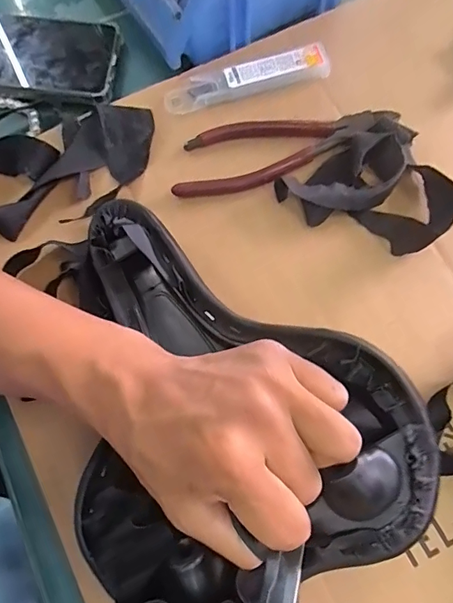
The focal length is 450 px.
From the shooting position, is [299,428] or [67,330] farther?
[67,330]

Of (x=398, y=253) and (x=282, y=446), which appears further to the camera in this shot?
(x=398, y=253)

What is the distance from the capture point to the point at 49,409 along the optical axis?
27.7cm

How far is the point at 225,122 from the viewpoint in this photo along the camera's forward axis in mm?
349

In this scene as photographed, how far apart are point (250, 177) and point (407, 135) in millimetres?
112

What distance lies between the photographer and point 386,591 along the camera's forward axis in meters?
0.231

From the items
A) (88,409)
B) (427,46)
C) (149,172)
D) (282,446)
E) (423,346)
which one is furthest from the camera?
(427,46)

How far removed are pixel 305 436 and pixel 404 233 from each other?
19.0cm

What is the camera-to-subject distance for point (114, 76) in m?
0.383

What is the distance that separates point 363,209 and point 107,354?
0.681 feet

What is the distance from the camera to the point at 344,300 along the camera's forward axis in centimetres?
30.1

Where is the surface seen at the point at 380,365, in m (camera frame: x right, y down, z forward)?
(0.071, 0.030, 0.203)

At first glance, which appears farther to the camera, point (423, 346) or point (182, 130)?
point (182, 130)

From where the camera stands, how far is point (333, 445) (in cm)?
17.0

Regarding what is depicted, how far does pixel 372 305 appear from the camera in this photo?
30.2cm

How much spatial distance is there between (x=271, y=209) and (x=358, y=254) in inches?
2.65

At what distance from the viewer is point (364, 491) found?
0.186 metres

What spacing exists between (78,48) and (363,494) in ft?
1.278

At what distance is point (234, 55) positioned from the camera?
0.383 meters

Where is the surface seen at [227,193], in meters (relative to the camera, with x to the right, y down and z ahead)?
(0.001, -0.075, 0.329)

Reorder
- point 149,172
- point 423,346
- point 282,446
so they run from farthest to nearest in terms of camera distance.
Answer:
point 149,172 → point 423,346 → point 282,446

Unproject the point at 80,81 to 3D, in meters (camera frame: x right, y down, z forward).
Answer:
(-0.113, -0.167, 0.374)

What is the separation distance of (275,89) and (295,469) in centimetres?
29.8
